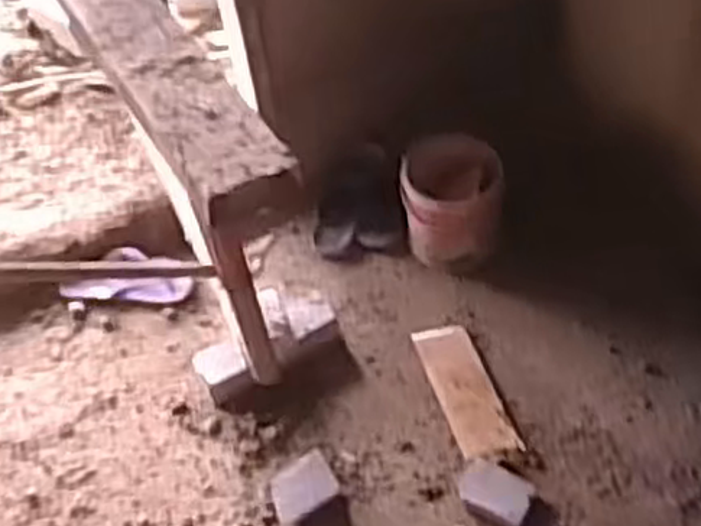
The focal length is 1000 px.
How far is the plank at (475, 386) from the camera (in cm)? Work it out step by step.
Edges: (434, 328), (499, 460)
True size ≈ 25.1 cm
Apparent size = √((499 − 434)² + (460 − 328)²) = 147 px
Distance from the camera = focal length × true size / apparent size = 1000 × 25.1 / 147 = 170.7 cm
